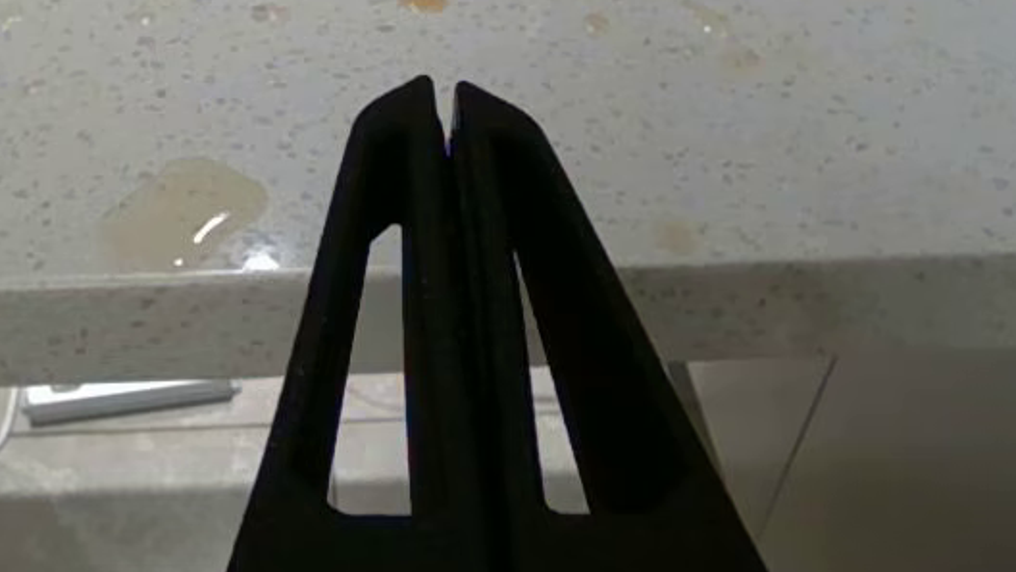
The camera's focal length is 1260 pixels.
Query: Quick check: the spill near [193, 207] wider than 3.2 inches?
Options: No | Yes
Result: No
